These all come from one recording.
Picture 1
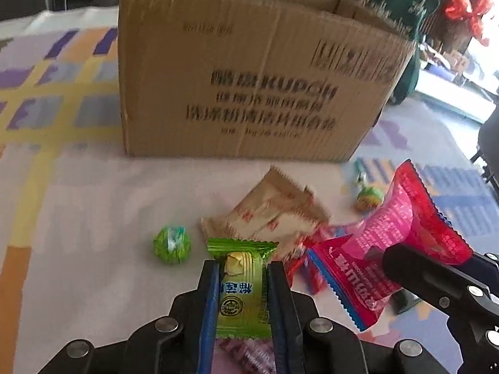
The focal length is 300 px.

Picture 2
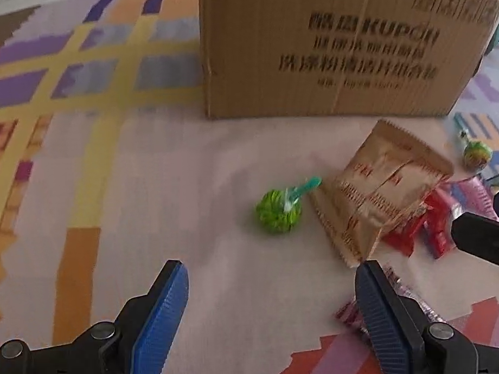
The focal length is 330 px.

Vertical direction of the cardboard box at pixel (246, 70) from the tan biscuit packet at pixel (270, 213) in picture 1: up
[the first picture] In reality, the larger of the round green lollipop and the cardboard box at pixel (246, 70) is the cardboard box.
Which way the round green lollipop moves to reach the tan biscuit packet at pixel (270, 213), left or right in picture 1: right.
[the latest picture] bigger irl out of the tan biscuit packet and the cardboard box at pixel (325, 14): the cardboard box
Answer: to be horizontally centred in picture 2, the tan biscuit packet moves left.
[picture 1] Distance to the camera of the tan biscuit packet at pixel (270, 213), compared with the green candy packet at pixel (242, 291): farther.
